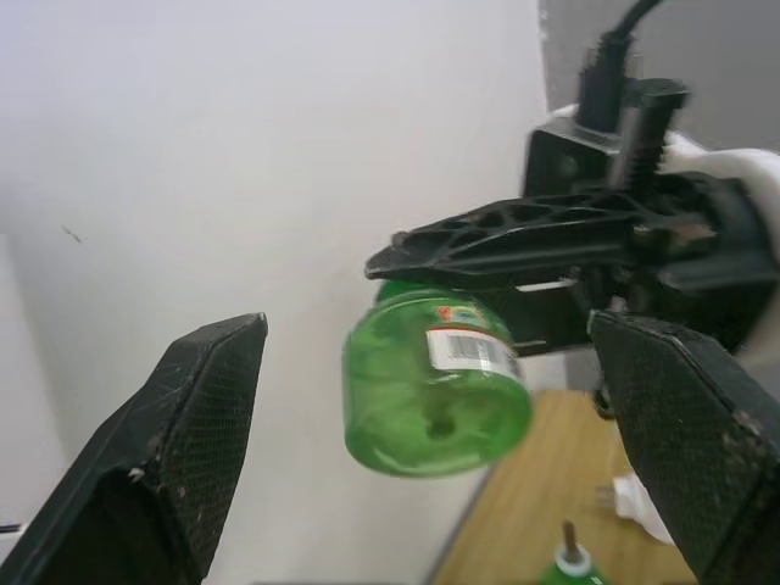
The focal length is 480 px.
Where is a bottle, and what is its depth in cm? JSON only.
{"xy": [436, 402], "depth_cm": 10.7}
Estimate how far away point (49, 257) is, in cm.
15.0
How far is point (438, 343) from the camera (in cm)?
10.9
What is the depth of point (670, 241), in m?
0.121
